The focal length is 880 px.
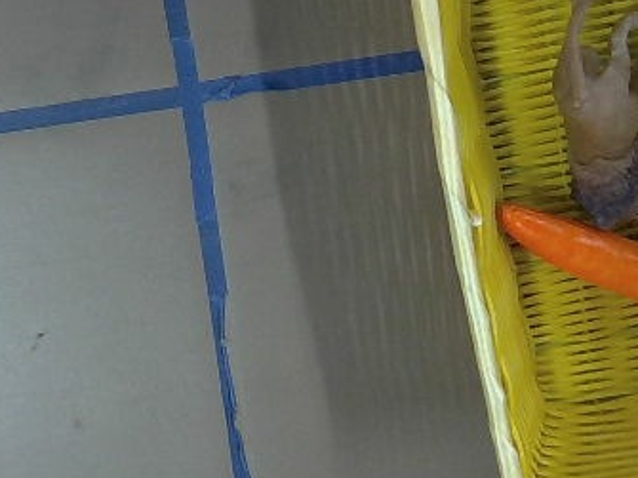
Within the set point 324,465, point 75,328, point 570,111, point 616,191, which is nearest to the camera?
point 570,111

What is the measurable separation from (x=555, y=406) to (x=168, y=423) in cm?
19.4

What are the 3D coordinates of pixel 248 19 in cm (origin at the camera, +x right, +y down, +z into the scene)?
(-3.3, -10.1, 40.7)

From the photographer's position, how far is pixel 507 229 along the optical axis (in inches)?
16.30

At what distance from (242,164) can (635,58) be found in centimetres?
18.8

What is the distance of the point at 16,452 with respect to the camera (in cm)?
44.7

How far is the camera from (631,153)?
1.324ft

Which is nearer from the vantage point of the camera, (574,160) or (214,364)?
(574,160)

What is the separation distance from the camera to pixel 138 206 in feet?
1.387

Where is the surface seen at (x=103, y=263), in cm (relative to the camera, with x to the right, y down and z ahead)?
(-10.6, 1.2, 42.8)

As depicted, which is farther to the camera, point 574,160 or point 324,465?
point 324,465

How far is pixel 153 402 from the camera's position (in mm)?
448

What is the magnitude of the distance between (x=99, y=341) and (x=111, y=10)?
0.533 ft

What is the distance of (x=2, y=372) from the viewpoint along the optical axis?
43.6cm

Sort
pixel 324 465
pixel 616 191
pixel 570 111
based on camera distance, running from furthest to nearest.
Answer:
pixel 324 465
pixel 616 191
pixel 570 111

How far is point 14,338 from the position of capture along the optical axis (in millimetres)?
432

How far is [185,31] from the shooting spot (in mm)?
405

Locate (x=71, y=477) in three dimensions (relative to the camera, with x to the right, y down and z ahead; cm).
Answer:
(-13.0, 12.5, 45.3)

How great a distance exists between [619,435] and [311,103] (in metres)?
0.217

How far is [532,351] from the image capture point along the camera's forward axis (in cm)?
44.1

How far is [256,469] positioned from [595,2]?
282 mm

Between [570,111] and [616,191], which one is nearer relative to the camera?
[570,111]

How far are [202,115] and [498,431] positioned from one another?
0.638 feet
